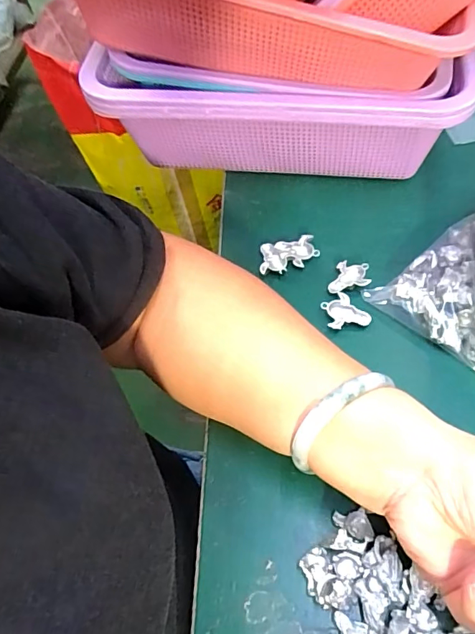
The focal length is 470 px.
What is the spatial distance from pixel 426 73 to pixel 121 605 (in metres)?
0.37

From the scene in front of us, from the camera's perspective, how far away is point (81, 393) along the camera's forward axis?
207mm

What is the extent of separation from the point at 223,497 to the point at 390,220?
26.2cm

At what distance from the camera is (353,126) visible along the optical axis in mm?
347

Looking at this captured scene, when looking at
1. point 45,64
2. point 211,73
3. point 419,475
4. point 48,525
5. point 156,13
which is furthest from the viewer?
point 45,64

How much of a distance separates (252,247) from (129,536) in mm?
251

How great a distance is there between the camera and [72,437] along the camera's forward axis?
19.0cm

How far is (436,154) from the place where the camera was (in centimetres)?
43.5

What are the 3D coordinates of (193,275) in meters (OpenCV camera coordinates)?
(-0.023, -0.022, 0.288)

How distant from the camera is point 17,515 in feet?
0.54

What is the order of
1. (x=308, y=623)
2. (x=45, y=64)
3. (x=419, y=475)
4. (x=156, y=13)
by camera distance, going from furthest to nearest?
1. (x=45, y=64)
2. (x=156, y=13)
3. (x=308, y=623)
4. (x=419, y=475)

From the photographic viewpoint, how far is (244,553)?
262 mm

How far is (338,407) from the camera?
0.22 metres

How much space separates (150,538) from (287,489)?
4.16 inches

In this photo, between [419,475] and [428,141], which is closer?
[419,475]

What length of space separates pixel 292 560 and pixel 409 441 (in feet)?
0.35

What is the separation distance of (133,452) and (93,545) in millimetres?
43

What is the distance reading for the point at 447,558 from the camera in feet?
0.64

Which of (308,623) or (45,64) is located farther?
(45,64)

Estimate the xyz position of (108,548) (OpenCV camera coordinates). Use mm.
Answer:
(-48, 91, 183)

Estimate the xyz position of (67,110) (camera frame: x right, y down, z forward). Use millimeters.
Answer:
(-265, -327, 823)

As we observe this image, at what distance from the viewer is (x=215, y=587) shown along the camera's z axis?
254mm
